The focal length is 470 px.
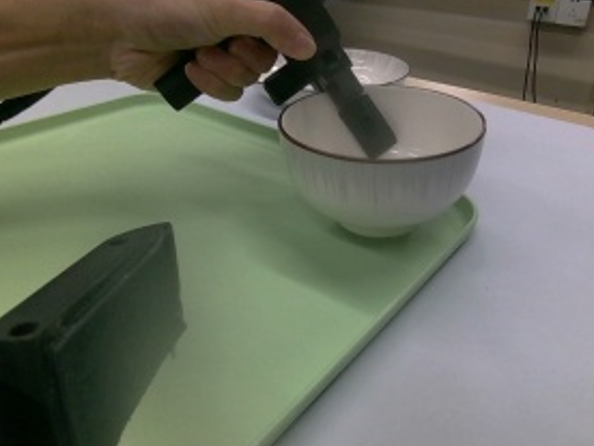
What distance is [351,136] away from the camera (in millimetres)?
306

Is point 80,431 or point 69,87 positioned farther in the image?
point 69,87

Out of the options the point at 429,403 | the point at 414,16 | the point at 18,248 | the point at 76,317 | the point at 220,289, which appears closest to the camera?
the point at 76,317

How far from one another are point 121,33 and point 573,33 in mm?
1496

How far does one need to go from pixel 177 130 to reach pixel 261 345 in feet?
0.89

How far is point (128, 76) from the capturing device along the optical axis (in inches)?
11.42

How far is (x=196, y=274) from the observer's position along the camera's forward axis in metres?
0.27

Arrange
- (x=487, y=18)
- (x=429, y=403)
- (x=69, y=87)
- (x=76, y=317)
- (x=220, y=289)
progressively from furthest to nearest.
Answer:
1. (x=487, y=18)
2. (x=69, y=87)
3. (x=220, y=289)
4. (x=429, y=403)
5. (x=76, y=317)

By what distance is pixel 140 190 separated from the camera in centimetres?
34.5

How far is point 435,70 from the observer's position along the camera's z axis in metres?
1.68

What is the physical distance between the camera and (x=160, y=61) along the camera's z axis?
288 mm

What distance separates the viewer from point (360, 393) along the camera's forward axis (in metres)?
0.20

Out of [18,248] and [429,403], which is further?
[18,248]

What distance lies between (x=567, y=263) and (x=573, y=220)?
0.05 m

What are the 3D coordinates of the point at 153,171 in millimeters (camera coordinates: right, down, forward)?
(-106, -39, 369)

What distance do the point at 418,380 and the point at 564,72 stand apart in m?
1.54

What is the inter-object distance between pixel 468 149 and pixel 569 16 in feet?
4.75

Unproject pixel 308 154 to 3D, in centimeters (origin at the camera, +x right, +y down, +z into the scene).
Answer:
(0.7, -3.4, 23.2)

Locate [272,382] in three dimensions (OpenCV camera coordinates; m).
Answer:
(-0.010, 0.067, 0.202)

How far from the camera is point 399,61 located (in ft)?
1.68

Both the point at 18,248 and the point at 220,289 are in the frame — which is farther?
the point at 18,248

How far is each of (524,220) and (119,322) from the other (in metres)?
0.28

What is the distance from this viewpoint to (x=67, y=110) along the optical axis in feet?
1.49
